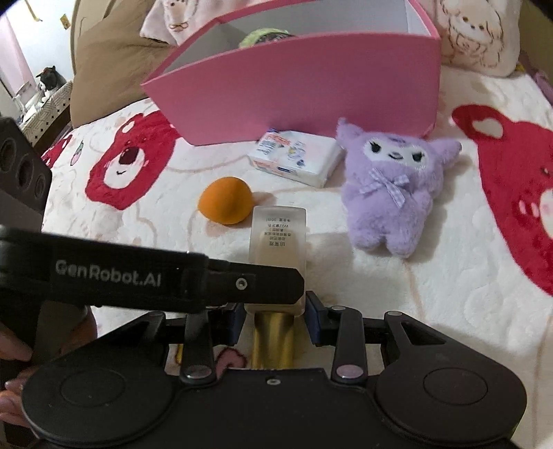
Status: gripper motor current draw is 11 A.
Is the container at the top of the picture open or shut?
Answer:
The container is open at the top.
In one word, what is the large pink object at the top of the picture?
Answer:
Box
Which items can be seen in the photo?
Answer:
The photo shows a pink box, a purple plush toy, a small orange round object, a small white packet, an object with a gold-coloured lower part between the gripper's jaws, cushions and a printed fabric.
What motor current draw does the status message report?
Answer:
11 A
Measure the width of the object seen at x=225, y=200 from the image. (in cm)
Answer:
I'd estimate 4.1 cm.
